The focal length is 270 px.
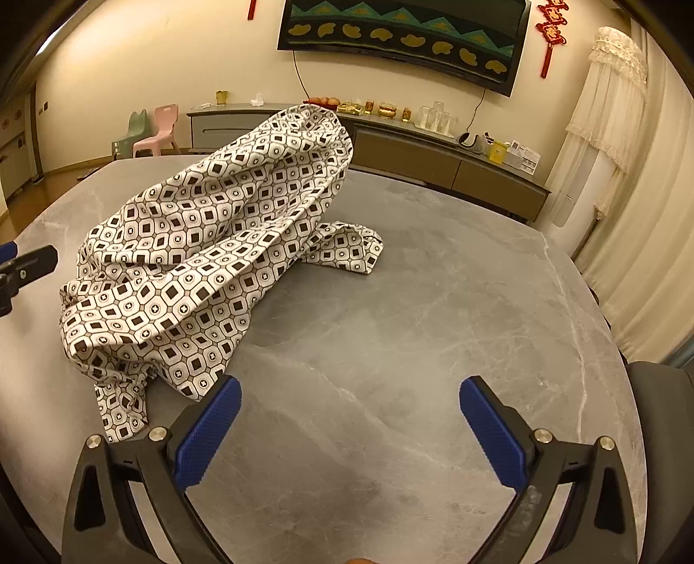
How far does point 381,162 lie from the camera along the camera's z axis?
4.716ft

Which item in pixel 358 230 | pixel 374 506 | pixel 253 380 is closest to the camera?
pixel 374 506

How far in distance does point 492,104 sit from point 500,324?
6.071 feet

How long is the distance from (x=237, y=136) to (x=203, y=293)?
182.3 centimetres

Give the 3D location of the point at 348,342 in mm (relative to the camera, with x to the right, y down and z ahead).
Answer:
(-2, 38, 222)

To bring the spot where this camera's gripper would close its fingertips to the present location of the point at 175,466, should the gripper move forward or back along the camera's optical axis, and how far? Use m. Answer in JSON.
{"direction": "back", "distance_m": 0.078}

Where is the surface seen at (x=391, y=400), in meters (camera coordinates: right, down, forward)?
(0.031, 0.078, 0.190)

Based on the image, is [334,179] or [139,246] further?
[334,179]

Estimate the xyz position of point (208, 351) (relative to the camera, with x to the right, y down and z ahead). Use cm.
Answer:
(-10.6, 4.0, 17.6)

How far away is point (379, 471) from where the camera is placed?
151 mm

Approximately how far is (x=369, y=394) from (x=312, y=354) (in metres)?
0.055

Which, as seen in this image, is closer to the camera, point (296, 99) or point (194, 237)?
point (194, 237)

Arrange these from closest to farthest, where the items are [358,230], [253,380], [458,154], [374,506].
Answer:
[374,506] → [253,380] → [358,230] → [458,154]

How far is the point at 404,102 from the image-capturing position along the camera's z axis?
141.9cm

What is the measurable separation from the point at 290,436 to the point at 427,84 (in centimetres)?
195.2

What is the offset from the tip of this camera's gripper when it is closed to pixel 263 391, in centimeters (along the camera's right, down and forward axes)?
(-6.4, 3.3, 4.9)

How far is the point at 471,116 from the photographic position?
4.512 feet

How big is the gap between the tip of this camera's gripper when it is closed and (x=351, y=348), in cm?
8.9

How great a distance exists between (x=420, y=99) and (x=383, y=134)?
0.476 m

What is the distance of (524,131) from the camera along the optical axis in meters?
1.322

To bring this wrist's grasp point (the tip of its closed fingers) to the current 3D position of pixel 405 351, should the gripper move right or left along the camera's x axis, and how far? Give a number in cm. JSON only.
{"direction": "right", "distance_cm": 4.6}

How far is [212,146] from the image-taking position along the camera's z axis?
1.513 m

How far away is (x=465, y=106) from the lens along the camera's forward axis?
1.335 metres

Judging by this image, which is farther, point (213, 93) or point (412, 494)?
point (213, 93)

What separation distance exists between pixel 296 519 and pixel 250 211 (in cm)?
25.7

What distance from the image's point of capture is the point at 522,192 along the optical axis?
4.453 feet

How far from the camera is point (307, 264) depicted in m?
0.281
